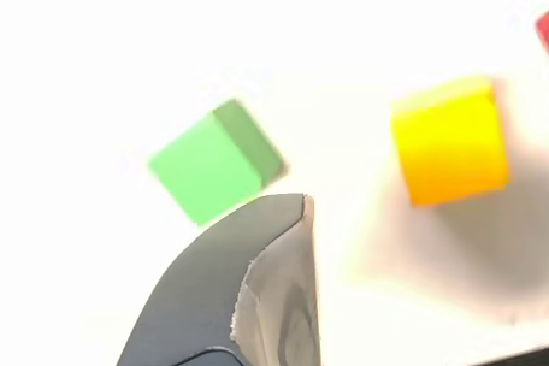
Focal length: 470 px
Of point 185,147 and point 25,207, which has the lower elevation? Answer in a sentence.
It's point 25,207.
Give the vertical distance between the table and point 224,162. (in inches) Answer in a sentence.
It's 1.6 in up.
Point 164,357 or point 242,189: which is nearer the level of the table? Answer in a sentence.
Point 242,189 is lower.
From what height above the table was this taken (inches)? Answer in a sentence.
It's 9.0 in up.
